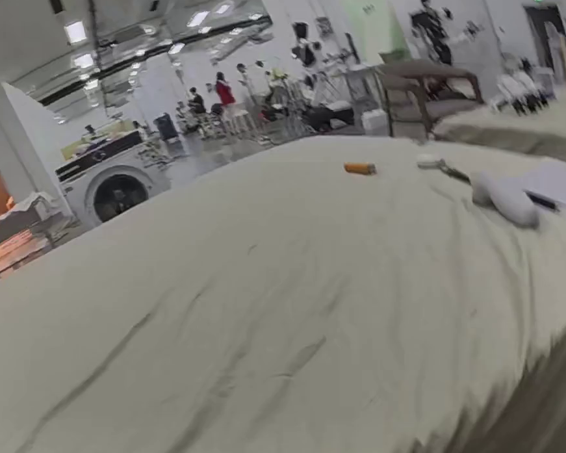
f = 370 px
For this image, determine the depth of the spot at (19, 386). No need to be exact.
about 0.35 m

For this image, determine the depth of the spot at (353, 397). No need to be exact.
about 0.25 m

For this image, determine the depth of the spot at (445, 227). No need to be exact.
about 0.45 m

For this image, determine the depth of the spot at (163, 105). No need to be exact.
about 8.00 m

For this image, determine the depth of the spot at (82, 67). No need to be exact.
about 7.41 m

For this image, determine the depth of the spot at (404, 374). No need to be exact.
about 0.26 m

